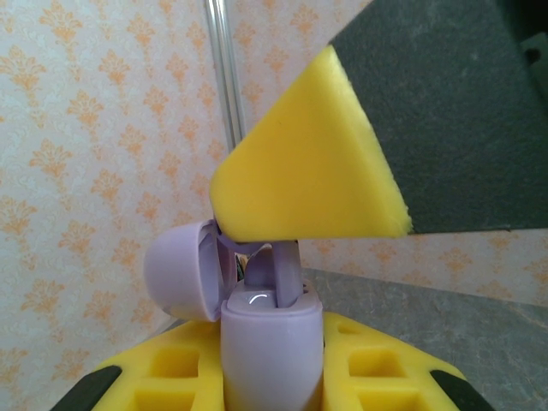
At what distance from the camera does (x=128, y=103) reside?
582 mm

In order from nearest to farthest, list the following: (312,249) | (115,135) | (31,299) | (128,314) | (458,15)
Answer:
(458,15)
(31,299)
(115,135)
(128,314)
(312,249)

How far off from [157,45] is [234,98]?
0.203 meters

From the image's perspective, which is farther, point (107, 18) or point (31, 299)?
point (107, 18)

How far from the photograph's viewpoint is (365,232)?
0.057 metres

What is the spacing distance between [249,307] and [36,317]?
0.546 m

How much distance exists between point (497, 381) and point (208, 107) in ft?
2.309

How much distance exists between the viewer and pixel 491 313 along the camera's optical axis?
21.94 inches

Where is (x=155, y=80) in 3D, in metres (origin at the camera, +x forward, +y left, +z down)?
(0.629, 0.215, -0.235)

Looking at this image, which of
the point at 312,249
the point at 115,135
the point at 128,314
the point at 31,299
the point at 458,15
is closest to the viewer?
the point at 458,15

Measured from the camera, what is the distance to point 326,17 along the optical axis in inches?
24.87

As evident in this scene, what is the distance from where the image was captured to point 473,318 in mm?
552

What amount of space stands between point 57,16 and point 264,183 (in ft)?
1.896

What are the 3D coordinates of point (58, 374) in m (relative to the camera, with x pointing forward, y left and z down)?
(0.504, 0.319, 0.254)

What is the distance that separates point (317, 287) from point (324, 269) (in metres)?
0.137

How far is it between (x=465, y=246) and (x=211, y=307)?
70.2 cm

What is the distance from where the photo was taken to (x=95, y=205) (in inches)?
21.34

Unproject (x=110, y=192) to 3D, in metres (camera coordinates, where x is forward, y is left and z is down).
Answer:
(0.565, 0.268, -0.024)

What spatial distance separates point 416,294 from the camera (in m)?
0.633

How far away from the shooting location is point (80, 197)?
521 millimetres

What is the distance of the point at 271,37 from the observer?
0.702 m

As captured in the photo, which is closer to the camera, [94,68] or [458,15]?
[458,15]
